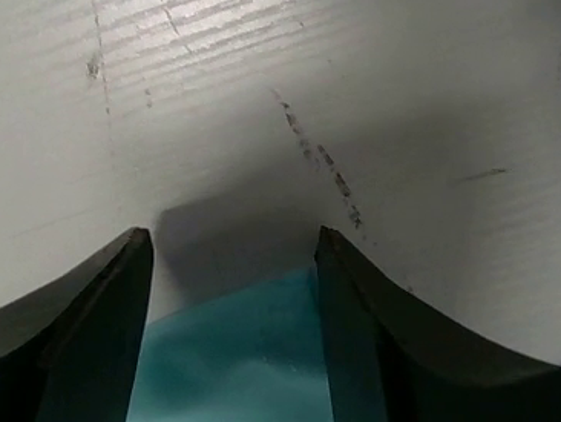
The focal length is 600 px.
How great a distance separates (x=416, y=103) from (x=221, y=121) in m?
0.046

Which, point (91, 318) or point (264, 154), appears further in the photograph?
point (264, 154)

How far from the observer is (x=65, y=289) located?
101 millimetres

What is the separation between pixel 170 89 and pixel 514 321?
10.2 cm

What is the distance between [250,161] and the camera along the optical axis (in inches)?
5.75

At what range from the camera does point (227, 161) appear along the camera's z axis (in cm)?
14.7

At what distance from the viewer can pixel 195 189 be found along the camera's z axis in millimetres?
150

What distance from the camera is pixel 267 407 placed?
0.556 ft

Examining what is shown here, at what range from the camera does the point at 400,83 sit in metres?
0.136

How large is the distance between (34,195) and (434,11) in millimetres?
109

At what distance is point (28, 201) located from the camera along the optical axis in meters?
0.157

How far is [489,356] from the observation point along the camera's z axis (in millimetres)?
76

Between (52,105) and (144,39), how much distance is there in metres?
0.030

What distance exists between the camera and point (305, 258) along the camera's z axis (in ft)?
0.503

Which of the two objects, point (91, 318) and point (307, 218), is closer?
point (91, 318)

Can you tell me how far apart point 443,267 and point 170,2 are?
0.091 m

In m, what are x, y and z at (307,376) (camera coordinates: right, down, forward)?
(0.007, 0.044, 0.164)

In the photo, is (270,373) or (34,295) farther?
(270,373)

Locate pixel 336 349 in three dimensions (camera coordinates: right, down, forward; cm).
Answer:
(1.1, 2.7, 11.9)

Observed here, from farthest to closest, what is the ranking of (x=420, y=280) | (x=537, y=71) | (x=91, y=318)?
(x=420, y=280) > (x=537, y=71) > (x=91, y=318)

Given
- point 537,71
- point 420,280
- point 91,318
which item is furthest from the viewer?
point 420,280

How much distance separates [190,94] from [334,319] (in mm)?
63

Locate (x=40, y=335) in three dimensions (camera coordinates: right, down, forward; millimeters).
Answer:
(-33, 17, 81)
